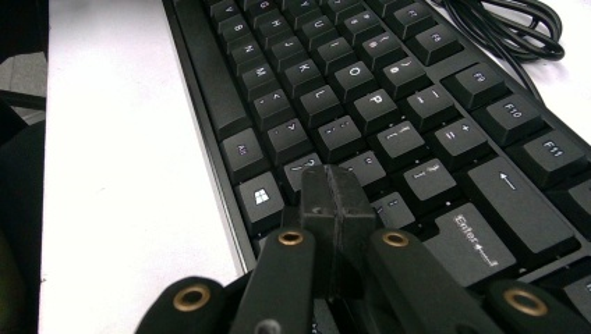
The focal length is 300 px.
From the image, the width of the key at (363, 105) is estimated at 1.7 cm.
In camera coordinates, the Enter key at (481, 235) has a depth of 9.5 cm.
